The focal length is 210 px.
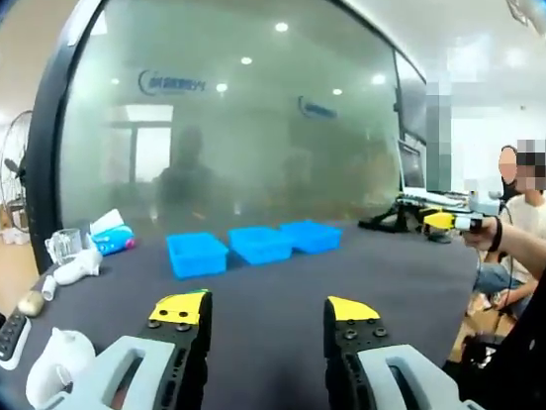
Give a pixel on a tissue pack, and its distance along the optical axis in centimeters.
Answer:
(112, 239), 44.2 centimeters

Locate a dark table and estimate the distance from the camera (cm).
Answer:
(273, 294), 34.5 cm

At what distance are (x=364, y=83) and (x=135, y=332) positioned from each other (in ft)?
4.69

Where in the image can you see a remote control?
(12, 335)

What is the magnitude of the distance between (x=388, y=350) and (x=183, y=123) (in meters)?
0.72

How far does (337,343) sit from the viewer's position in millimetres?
63

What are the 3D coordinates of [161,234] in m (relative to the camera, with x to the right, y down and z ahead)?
(-0.363, 0.094, 0.613)

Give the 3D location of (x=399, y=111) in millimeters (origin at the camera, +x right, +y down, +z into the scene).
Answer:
(520, -388, 692)

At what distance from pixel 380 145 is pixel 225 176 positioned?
3.221 feet

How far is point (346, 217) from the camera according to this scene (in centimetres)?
103.5

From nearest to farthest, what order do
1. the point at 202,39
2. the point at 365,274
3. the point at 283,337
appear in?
the point at 283,337 < the point at 365,274 < the point at 202,39

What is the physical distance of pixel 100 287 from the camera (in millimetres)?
282

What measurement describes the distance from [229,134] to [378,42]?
142.7cm

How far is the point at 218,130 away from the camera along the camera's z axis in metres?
0.67

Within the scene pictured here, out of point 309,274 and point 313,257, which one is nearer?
point 309,274

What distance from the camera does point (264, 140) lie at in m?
0.76

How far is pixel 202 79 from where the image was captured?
0.61 m

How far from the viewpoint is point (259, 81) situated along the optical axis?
0.72 metres

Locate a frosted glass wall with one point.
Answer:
[245, 117]

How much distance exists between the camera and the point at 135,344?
0.05m

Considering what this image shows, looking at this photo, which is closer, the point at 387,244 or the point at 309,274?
the point at 309,274
